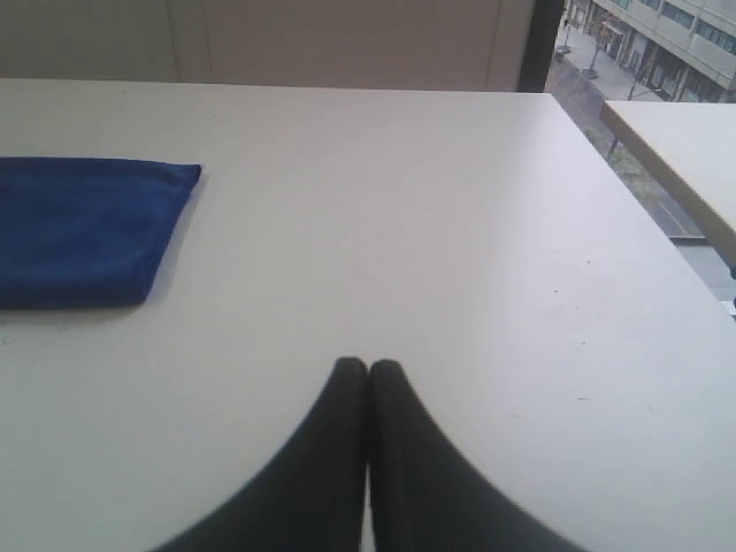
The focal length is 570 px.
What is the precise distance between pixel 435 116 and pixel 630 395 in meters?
0.400

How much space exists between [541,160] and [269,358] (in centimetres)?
35.4

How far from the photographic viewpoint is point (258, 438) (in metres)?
0.293

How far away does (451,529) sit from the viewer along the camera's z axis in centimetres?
6.2

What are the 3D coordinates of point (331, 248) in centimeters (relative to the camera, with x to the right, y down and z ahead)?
(-2.7, -0.2, 42.8)

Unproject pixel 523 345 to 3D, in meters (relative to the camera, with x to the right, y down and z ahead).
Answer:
(0.097, 0.059, 0.353)

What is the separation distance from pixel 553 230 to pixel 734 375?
16.4cm

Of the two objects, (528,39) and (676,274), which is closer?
(676,274)

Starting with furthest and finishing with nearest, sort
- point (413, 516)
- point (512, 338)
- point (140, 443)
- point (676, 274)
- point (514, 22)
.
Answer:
point (514, 22)
point (676, 274)
point (512, 338)
point (140, 443)
point (413, 516)

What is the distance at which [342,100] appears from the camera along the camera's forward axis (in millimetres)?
670

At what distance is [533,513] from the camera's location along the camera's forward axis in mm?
265

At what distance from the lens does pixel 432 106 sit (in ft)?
2.173

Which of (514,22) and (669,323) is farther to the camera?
(514,22)

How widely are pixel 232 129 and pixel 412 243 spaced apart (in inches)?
10.41

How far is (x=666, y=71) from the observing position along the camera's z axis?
2198mm

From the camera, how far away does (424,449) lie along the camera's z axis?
3.22 inches

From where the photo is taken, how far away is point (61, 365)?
12.95 inches
